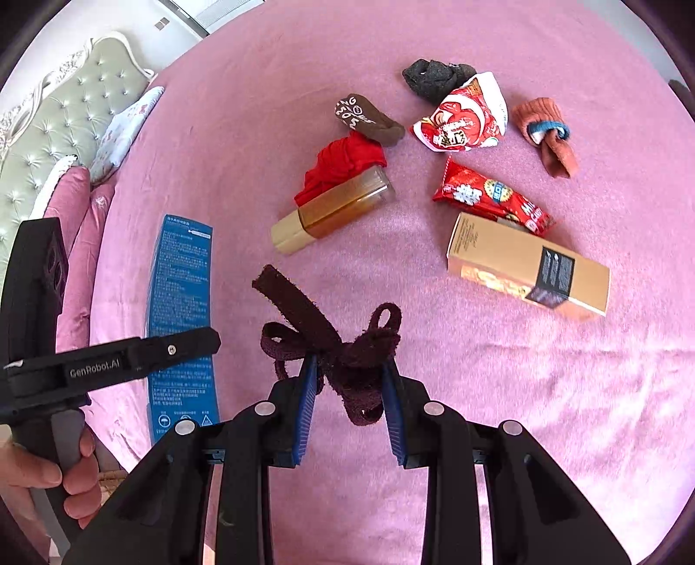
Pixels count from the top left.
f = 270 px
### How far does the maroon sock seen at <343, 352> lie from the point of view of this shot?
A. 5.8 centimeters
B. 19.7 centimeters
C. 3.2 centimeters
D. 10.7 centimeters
D.

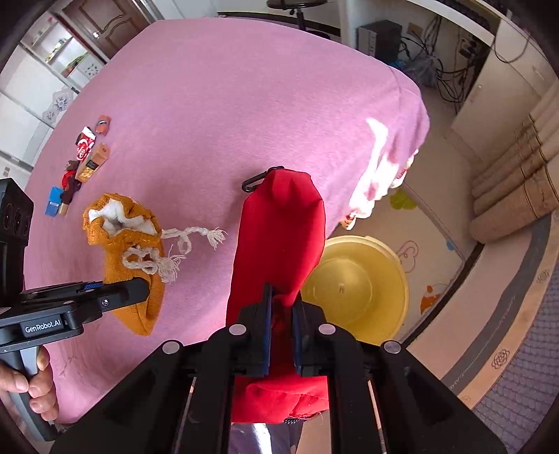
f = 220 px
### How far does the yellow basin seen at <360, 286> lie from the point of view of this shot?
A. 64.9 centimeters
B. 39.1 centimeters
A.

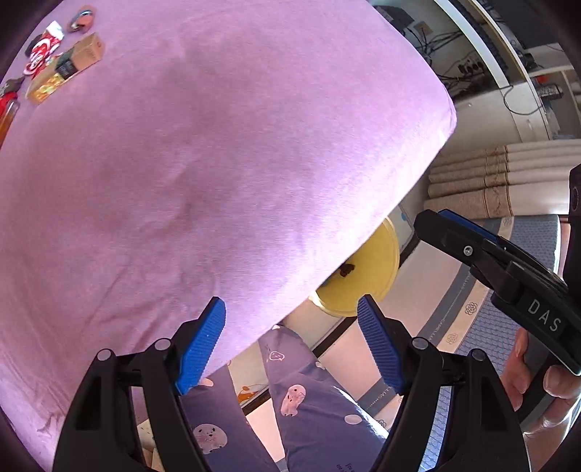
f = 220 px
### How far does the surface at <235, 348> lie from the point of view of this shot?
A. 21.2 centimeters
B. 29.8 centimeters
A.

